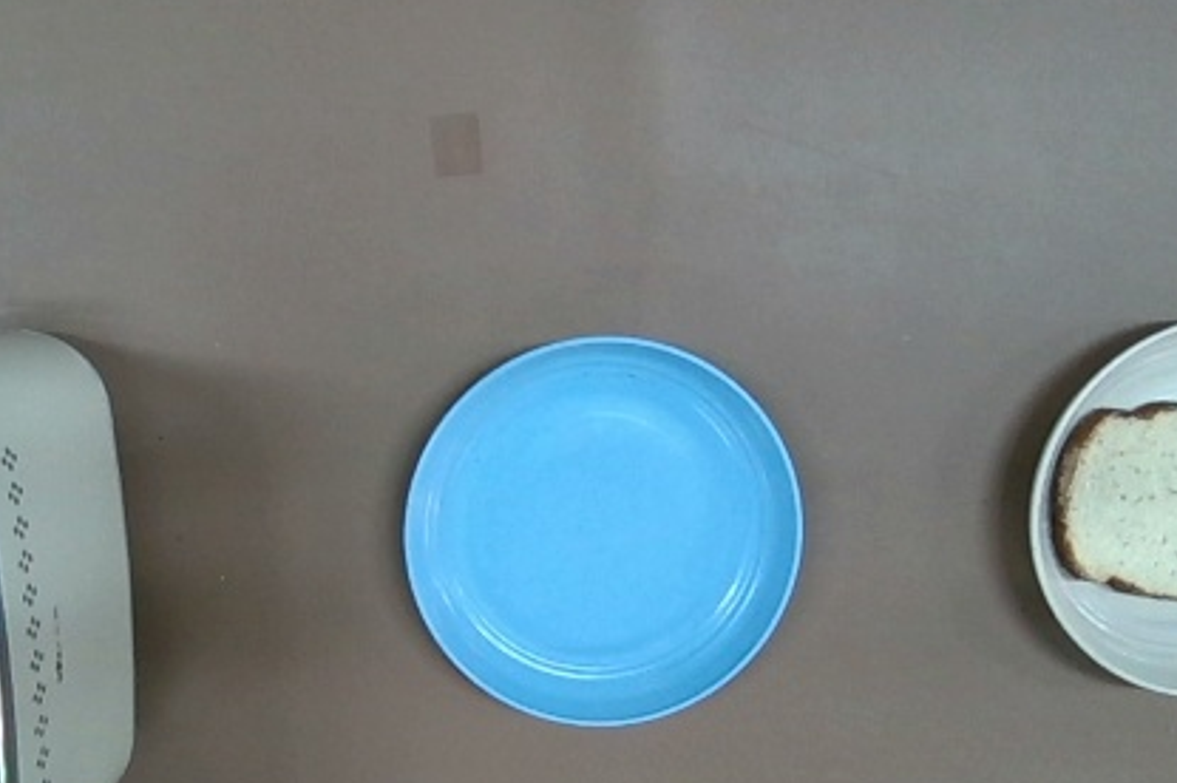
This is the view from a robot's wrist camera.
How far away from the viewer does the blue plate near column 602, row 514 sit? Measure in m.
0.560 m

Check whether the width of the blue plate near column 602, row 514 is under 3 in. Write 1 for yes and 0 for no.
0

